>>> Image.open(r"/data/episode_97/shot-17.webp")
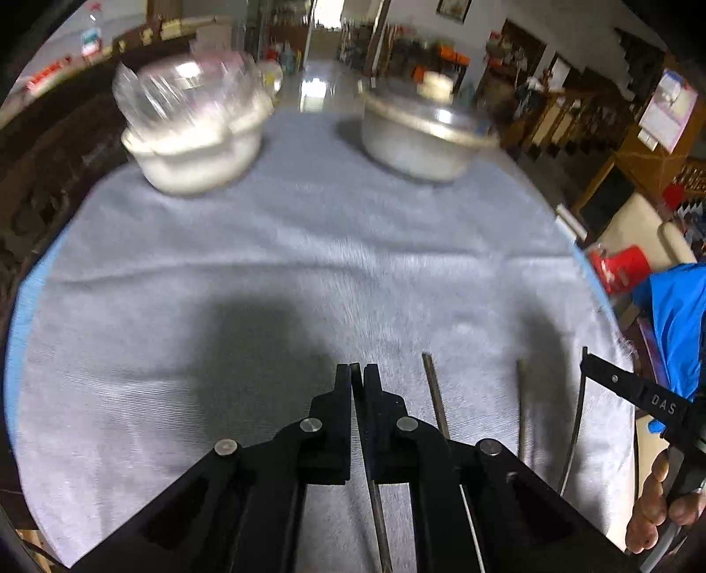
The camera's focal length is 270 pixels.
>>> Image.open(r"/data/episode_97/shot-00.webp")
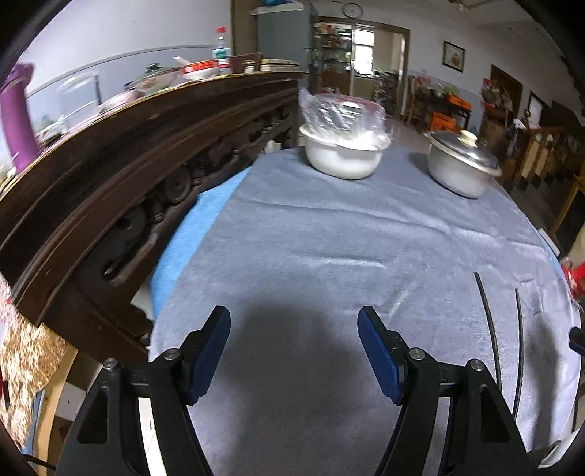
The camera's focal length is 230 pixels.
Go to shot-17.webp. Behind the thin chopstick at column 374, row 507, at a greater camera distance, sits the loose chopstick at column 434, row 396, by 50 mm.
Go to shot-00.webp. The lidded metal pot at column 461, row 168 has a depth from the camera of 363 mm.
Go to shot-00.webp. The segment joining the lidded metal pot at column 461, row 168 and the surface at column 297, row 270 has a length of 426 mm.
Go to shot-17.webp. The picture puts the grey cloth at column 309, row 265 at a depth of 234 mm.
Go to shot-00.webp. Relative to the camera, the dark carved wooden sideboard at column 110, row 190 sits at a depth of 181 mm.
